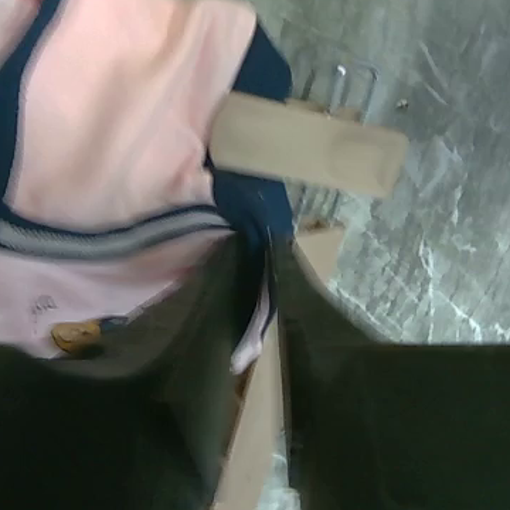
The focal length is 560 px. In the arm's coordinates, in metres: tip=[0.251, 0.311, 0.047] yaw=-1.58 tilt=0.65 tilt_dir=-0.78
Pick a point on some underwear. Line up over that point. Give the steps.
Underwear: pixel (108, 114)
Spot straight below the gripper: (254, 248)
Offset right in the picture ≈ -0.030 m
Offset up in the picture ≈ 0.038 m
Picture right, in the arm's axes = (cos(yaw), sin(yaw)) = (cos(-1.58), sin(-1.58)) = (-0.009, -1.000)
Picture up, in the arm's axes = (-sin(yaw), cos(yaw)) = (1.000, -0.009)
Move = offset right * picture right + offset up * picture up = -0.030 * (-0.009, -1.000) + 0.038 * (1.000, -0.009) = (0.038, 0.030) m
Target = tip + move = (0.251, 0.311) + (0.038, 0.030) = (0.289, 0.341) m
Distance to move = sqrt(0.038^2 + 0.030^2) = 0.048 m
Lined up already (within 0.02 m)? 0.048 >= 0.02, so no
